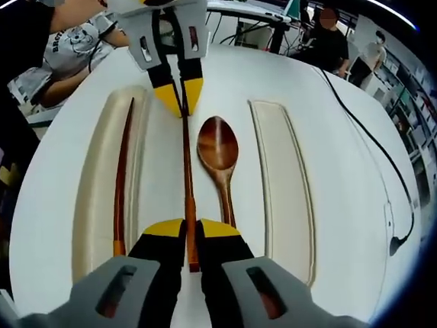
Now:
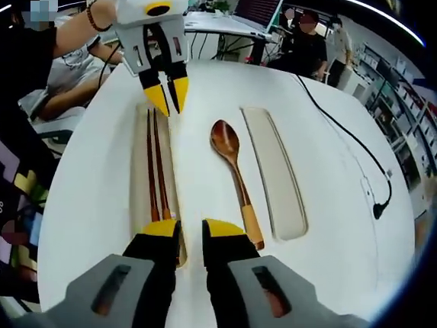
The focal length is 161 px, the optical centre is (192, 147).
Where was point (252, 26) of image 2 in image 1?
[269, 8]
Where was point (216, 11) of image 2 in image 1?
[234, 0]
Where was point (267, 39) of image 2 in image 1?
[285, 21]
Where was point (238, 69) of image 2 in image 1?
[254, 57]
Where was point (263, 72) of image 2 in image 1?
[283, 63]
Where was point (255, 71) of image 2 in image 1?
[273, 61]
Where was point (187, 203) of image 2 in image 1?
hidden
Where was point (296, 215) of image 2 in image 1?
[300, 260]
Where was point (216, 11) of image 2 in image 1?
[235, 0]
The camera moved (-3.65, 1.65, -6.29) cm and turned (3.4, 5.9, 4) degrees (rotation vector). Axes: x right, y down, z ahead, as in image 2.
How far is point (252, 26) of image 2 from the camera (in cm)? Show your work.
In image 1: (269, 8)
Lens distortion: too large to triangulate
Depth by eye ≈ 38.7 cm
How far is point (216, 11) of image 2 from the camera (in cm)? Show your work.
In image 1: (235, 0)
Lens distortion: too large to triangulate
Depth by eye ≈ 202.7 cm
